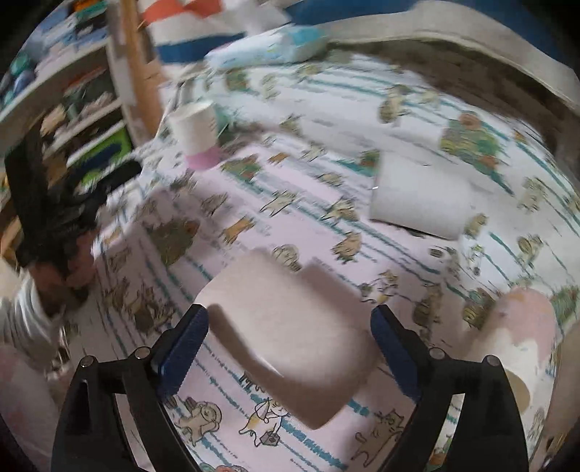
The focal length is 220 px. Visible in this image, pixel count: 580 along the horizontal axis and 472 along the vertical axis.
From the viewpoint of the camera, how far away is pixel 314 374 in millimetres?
100

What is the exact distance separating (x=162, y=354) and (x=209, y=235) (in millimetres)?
191

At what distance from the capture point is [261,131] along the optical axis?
0.378 meters

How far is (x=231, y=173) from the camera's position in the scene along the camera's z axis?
32.5 centimetres

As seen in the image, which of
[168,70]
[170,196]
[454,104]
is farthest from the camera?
[168,70]

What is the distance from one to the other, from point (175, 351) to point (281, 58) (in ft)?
1.187

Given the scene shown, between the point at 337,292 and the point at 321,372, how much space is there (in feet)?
0.327

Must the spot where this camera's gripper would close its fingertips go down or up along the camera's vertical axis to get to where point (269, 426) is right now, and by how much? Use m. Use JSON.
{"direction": "down", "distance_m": 0.096}

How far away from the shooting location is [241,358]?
11.3cm

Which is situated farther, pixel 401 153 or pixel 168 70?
pixel 168 70

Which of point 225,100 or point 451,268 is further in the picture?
point 225,100

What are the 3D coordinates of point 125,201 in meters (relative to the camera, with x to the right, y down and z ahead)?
(-0.292, -0.077, 0.312)

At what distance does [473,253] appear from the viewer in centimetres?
22.3

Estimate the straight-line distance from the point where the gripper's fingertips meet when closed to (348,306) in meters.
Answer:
0.076

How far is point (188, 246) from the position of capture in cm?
23.6

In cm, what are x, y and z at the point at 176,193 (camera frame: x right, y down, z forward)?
(-17.4, -7.9, 30.5)

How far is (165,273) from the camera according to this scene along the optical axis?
21.4 centimetres

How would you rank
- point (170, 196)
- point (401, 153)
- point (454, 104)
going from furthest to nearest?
point (170, 196) > point (401, 153) > point (454, 104)

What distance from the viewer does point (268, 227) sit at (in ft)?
0.817

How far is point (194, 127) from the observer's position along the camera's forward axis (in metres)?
0.275

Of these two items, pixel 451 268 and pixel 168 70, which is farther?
pixel 168 70

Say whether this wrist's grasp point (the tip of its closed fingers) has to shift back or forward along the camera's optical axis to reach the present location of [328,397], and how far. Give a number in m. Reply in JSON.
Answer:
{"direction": "back", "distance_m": 0.033}

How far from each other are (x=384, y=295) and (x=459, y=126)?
19.7 cm

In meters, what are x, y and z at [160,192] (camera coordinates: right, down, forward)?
(-0.211, -0.085, 0.312)

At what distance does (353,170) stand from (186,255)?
0.255m

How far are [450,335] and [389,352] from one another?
133 mm

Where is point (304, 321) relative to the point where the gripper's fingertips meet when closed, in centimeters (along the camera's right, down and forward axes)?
(0.7, 0.5, -1.3)
